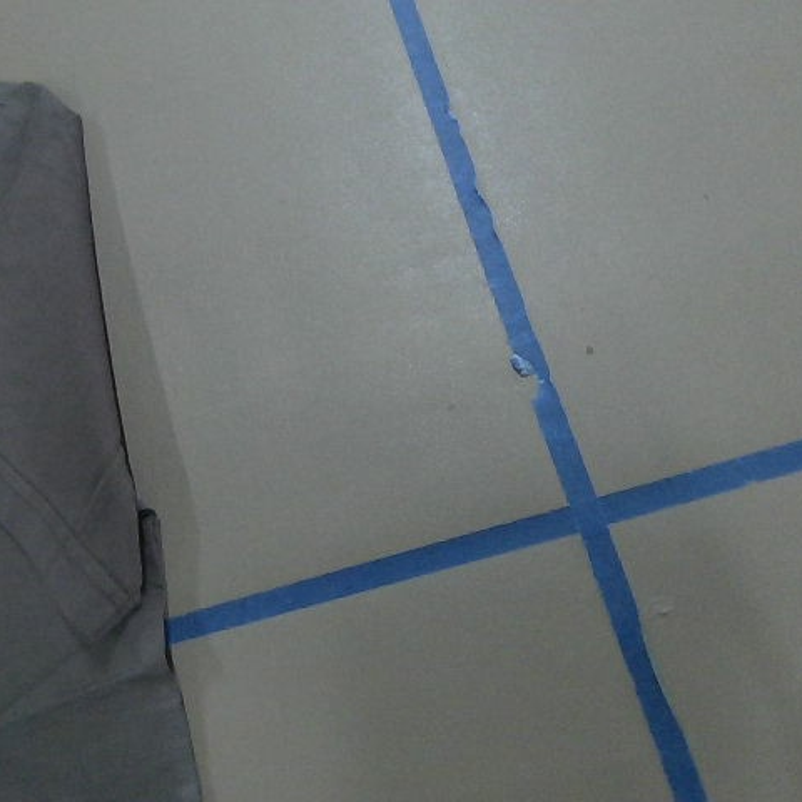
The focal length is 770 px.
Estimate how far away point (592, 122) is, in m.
0.31
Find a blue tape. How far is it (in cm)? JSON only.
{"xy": [553, 525], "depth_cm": 27.8}
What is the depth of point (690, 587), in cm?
26.3
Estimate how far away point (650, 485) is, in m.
0.27
